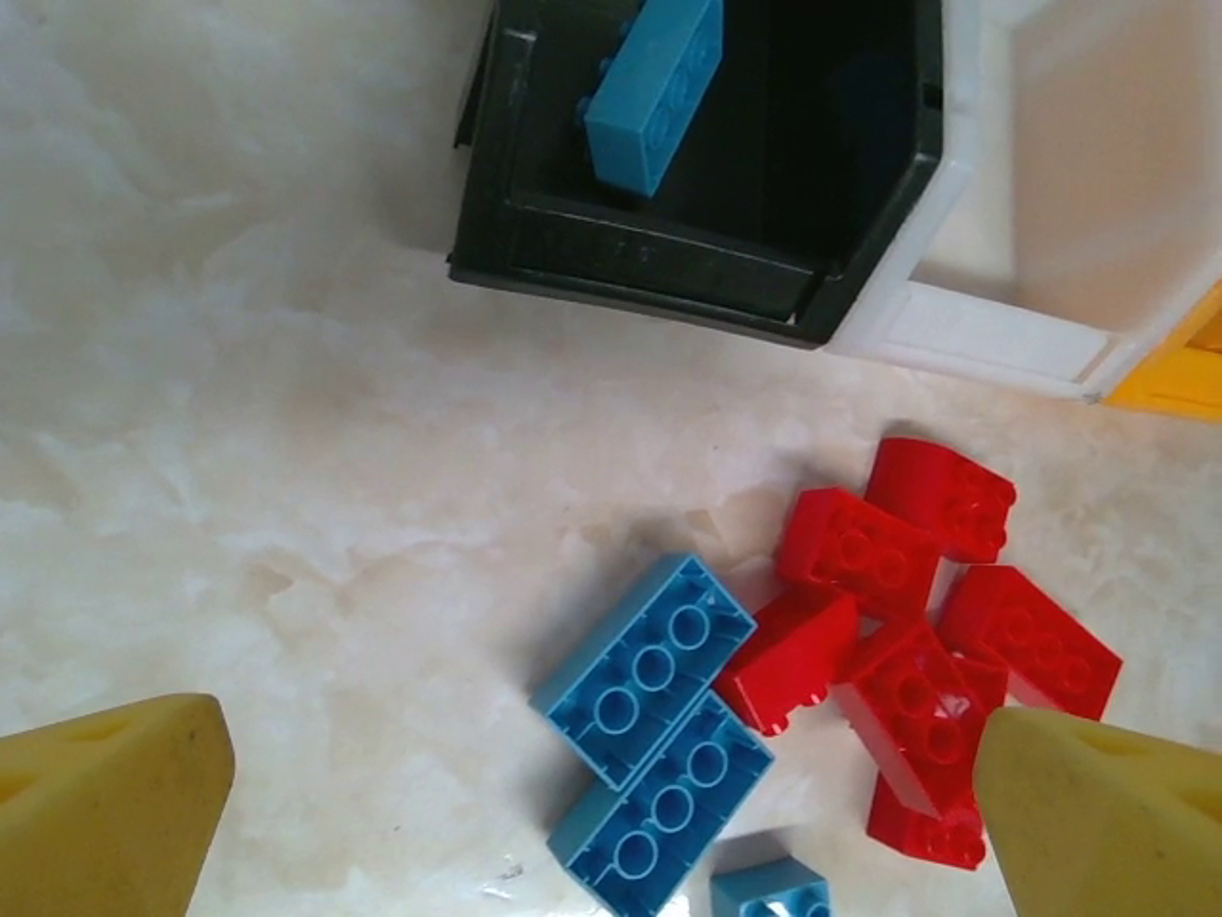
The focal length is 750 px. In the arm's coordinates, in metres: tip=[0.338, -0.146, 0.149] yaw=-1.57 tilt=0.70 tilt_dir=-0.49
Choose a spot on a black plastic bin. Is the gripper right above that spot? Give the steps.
Black plastic bin: at (804, 163)
Going straight down, the gripper lands at: (432, 647)
Error right in the image: about 0.109 m
Error up in the image: about 0.156 m
Image right, in the arm's axes = (cos(yaw), sin(yaw)) = (cos(-1.57), sin(-1.57)) = (0.001, -1.000)
Image up, in the arm's axes = (-sin(yaw), cos(yaw)) = (1.000, 0.001)
Move = error right * image right + error up * image up = 0.109 * (0.001, -1.000) + 0.156 * (1.000, 0.001) = (0.156, -0.109) m
New position = tip + move = (0.338, -0.146) + (0.156, -0.109) = (0.494, -0.255) m
Distance to move = sqrt(0.156^2 + (-0.109)^2) = 0.190 m
Lined up (within 0.02 m)? 0.190 >= 0.02, so no
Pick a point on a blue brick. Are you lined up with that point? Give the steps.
Blue brick: at (655, 654)
Going straight down, the gripper lands at: (432, 647)
Error right in the image: about 0.061 m
Error up in the image: about -0.002 m
Image right, in the arm's axes = (cos(yaw), sin(yaw)) = (cos(-1.57), sin(-1.57)) = (0.001, -1.000)
Image up, in the arm's axes = (-sin(yaw), cos(yaw)) = (1.000, 0.001)
Move = error right * image right + error up * image up = 0.061 * (0.001, -1.000) + (-0.002) * (1.000, 0.001) = (-0.002, -0.061) m
New position = tip + move = (0.338, -0.146) + (-0.002, -0.061) = (0.336, -0.207) m
Distance to move = sqrt((-0.002)^2 + (-0.061)^2) = 0.061 m
Lined up (within 0.02 m)? 0.061 >= 0.02, so no
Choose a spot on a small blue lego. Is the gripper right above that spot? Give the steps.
Small blue lego: at (774, 889)
Going straight down, the gripper lands at: (432, 647)
Error right in the image: about 0.102 m
Error up in the image: about -0.073 m
Image right, in the arm's axes = (cos(yaw), sin(yaw)) = (cos(-1.57), sin(-1.57)) = (0.001, -1.000)
Image up, in the arm's axes = (-sin(yaw), cos(yaw)) = (1.000, 0.001)
Move = error right * image right + error up * image up = 0.102 * (0.001, -1.000) + (-0.073) * (1.000, 0.001) = (-0.073, -0.102) m
New position = tip + move = (0.338, -0.146) + (-0.073, -0.102) = (0.265, -0.248) m
Distance to move = sqrt((-0.073)^2 + (-0.102)^2) = 0.125 m
Lined up (within 0.02 m)? 0.125 >= 0.02, so no
